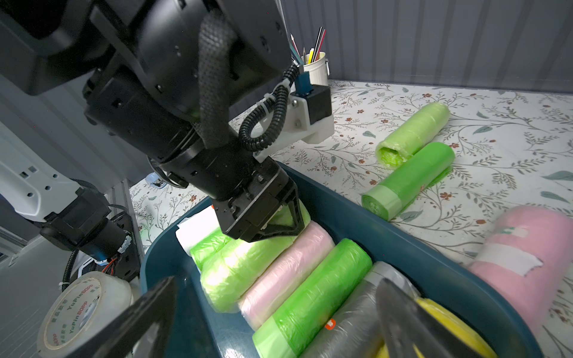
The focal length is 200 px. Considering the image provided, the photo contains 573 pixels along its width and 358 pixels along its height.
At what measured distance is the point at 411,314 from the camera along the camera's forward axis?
72 mm

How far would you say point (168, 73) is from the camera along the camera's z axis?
0.088 m

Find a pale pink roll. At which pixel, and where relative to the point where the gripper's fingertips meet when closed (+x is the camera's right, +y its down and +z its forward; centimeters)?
(288,272), offset (1.1, 5.1, 13.1)

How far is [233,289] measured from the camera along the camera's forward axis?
0.201 metres

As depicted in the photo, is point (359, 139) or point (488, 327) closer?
point (488, 327)

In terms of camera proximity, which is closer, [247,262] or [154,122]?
[154,122]

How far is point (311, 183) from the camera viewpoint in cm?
28.0

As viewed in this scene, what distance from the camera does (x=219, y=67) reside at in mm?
81

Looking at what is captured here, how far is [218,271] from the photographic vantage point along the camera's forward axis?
20.4cm

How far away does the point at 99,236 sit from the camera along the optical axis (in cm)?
36.5

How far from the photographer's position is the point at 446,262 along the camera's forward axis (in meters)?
0.169

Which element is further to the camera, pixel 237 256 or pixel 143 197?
pixel 143 197

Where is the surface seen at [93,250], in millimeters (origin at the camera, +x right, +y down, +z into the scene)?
(-335, 128, 365)

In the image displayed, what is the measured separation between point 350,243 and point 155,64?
23.3cm

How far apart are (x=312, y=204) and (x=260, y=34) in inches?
9.67

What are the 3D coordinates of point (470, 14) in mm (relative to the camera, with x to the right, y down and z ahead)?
(388, -301, 402)

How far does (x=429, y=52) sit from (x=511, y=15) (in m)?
0.134

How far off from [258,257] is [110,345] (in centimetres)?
16.1
